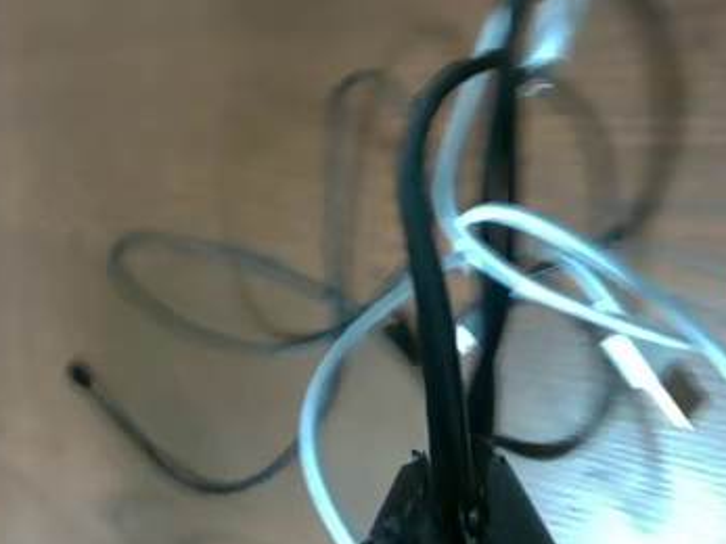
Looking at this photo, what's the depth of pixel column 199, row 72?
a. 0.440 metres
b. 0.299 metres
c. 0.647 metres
a.
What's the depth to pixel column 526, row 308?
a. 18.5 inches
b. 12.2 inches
b.
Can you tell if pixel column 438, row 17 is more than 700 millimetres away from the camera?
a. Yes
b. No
b.
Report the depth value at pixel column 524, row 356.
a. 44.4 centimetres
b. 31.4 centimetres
b.
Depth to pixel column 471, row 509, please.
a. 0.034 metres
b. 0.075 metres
b.
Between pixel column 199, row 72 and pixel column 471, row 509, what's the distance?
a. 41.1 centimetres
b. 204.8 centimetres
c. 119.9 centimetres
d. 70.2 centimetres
a.
